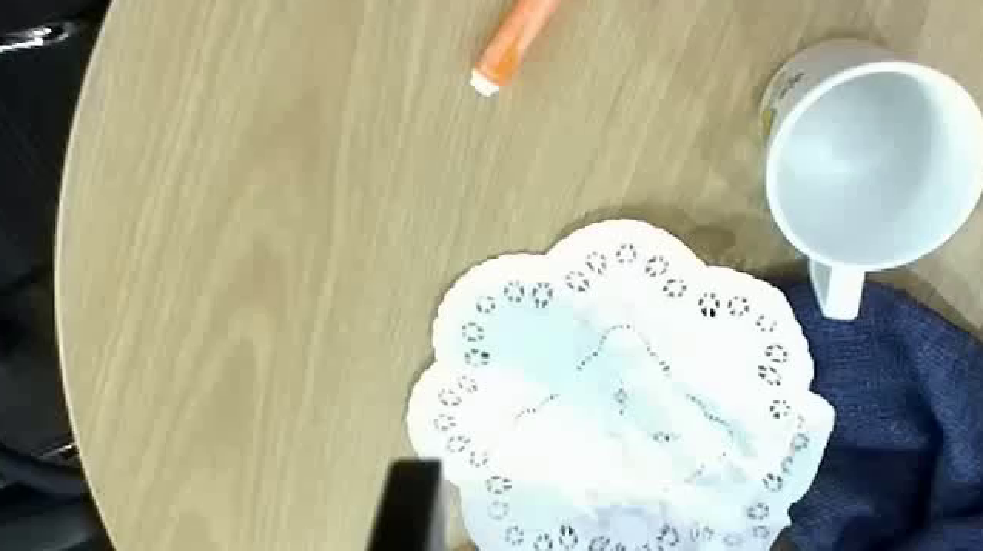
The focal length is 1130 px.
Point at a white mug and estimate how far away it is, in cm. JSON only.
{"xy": [875, 159], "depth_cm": 56.1}
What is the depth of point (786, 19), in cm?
54.3
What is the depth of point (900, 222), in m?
0.524
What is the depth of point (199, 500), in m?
0.679
